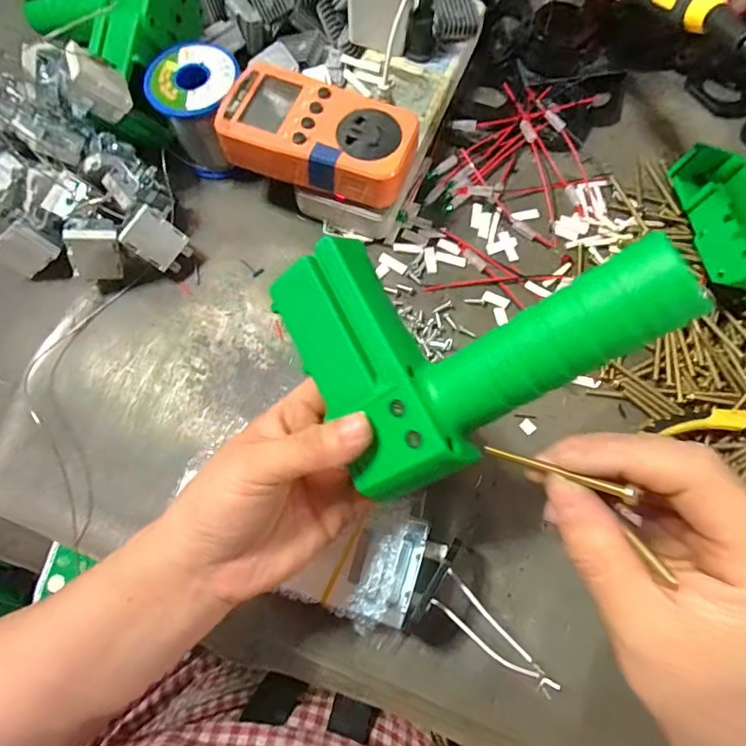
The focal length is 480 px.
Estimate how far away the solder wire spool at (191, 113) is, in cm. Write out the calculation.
Edge pixels: (202, 42), (202, 176)
Real size: about 10.2 cm
Apparent size = 176 - 42 = 134 px
Depth = focal length * real size / apparent size = 480 * 10.2 / 134 = 36.5 cm
